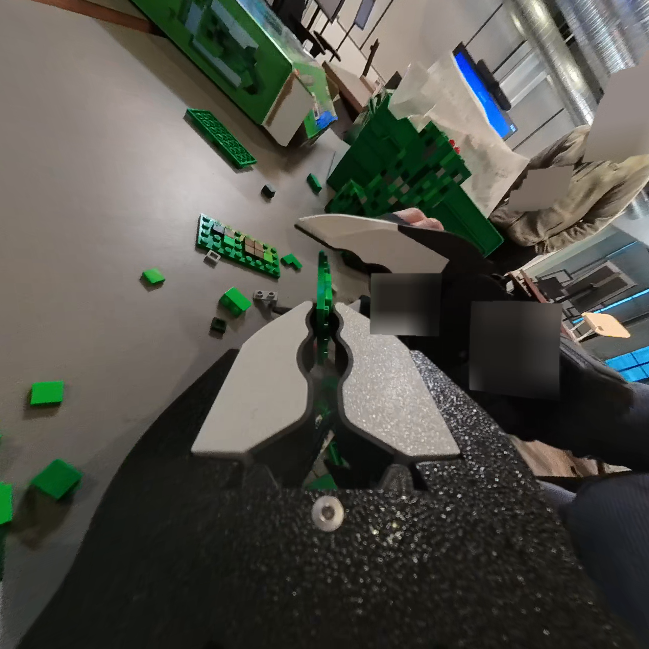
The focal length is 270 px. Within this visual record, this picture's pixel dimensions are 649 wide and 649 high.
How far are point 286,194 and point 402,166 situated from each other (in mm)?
127

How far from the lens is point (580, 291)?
193.9 centimetres

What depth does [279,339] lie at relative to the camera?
3.90 inches

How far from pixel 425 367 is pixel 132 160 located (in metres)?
0.224

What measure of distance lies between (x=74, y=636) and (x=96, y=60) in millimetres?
331

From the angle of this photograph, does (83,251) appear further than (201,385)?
Yes

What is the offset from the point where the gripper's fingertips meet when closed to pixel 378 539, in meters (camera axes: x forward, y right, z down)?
(-0.098, 0.009, 0.046)

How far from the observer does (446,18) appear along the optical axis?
4.869m

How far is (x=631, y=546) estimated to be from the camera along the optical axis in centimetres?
21.8

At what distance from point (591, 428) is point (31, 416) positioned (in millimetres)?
216

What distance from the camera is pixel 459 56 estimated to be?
14.126 feet

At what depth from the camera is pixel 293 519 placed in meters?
0.049

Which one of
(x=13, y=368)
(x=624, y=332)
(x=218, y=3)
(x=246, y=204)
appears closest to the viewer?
(x=13, y=368)

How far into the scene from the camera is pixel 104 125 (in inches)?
7.14

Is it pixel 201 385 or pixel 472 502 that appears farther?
pixel 201 385

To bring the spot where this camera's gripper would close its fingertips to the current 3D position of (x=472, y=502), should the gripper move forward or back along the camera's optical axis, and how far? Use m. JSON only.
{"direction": "back", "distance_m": 0.089}

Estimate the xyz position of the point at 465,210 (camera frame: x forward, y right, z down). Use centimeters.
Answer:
(40.8, 21.2, -17.1)

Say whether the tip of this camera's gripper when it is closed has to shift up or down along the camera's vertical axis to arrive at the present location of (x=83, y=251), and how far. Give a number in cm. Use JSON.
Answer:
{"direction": "up", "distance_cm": 2.7}

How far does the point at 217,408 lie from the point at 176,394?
0.069m

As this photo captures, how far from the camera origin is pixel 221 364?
8.8 cm

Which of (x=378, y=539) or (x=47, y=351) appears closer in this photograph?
(x=378, y=539)

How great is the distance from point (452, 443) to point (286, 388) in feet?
0.149

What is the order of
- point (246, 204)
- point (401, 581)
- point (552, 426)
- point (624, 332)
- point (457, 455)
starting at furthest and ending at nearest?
point (624, 332) → point (246, 204) → point (552, 426) → point (457, 455) → point (401, 581)

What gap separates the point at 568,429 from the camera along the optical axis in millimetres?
119

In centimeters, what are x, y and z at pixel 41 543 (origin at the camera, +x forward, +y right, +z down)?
(8.2, -8.6, 6.6)

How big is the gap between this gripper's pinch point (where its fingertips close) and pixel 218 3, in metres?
0.367

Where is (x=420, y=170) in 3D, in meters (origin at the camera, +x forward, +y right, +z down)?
(0.268, 0.094, -0.152)
